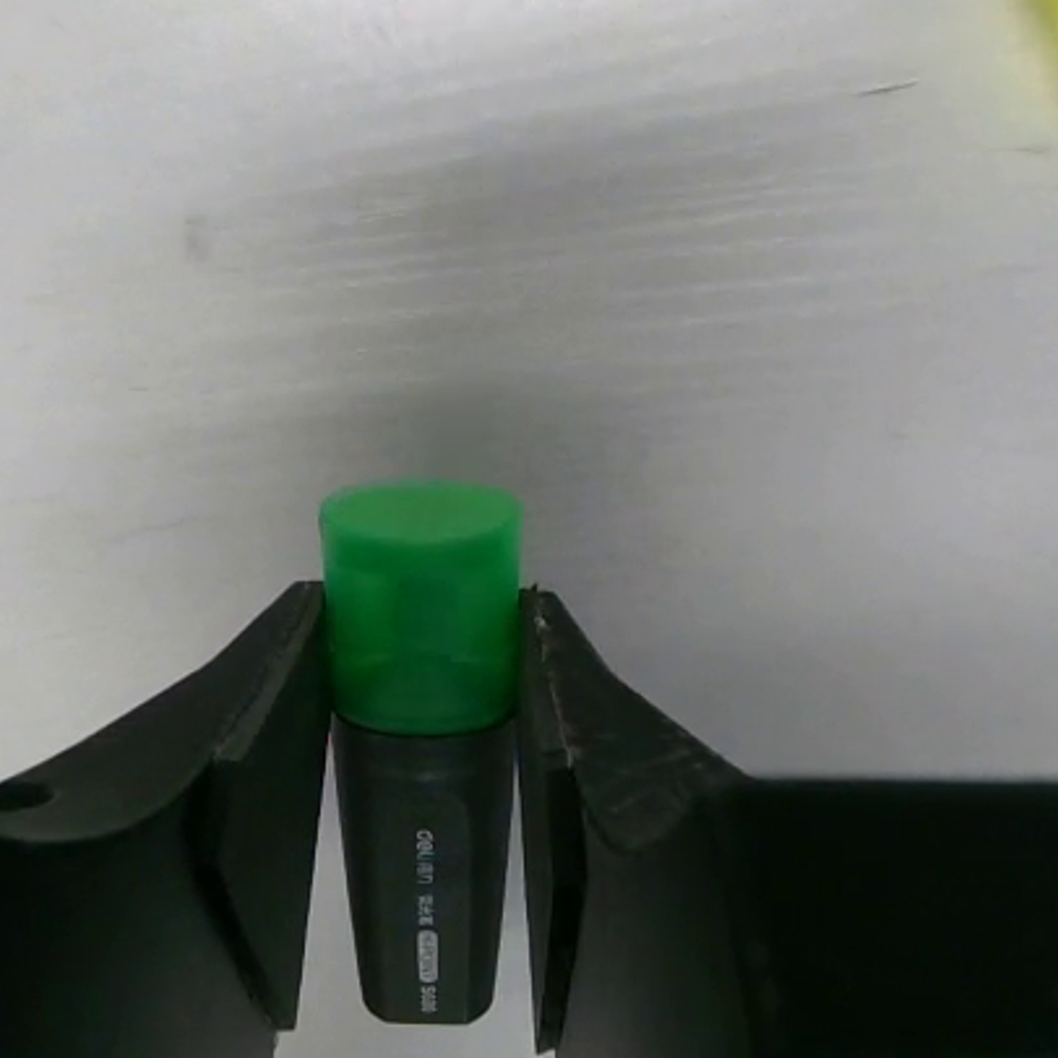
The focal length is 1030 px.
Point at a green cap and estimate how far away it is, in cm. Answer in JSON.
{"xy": [420, 551], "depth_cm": 12.1}
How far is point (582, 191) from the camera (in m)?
0.15
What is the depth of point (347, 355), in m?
0.17
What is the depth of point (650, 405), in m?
0.17
